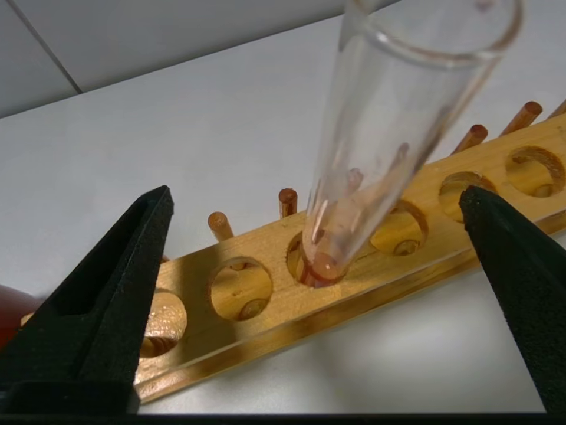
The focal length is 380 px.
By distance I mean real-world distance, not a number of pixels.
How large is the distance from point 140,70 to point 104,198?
0.106 m

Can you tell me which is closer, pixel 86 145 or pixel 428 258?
pixel 428 258

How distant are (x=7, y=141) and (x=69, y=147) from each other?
0.047m

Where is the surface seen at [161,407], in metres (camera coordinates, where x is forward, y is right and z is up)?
(0.193, -0.062, -0.099)

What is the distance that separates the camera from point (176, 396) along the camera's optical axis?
0.641 feet

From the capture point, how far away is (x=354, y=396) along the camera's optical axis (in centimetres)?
19.1

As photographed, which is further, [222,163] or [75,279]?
[222,163]

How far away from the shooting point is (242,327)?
123 millimetres

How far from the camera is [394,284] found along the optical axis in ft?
0.648

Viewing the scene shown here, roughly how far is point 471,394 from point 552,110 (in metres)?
0.195

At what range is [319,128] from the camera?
10.12 inches

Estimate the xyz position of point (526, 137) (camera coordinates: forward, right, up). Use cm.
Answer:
(14.5, 9.4, 2.9)

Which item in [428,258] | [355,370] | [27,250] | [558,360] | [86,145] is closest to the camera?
[558,360]

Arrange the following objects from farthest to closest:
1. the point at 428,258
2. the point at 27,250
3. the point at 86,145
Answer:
1. the point at 86,145
2. the point at 27,250
3. the point at 428,258

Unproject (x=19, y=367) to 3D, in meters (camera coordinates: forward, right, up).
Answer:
(0.064, -0.044, -0.026)

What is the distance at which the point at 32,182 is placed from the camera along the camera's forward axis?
252mm

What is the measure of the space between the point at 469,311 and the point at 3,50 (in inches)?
12.49

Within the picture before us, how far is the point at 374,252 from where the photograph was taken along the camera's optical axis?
0.427 feet

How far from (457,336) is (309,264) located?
122 mm

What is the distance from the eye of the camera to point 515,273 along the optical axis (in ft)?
0.294

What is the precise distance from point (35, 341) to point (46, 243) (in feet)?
0.635

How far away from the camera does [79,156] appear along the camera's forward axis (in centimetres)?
25.9

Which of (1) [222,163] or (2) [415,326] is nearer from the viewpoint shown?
(2) [415,326]
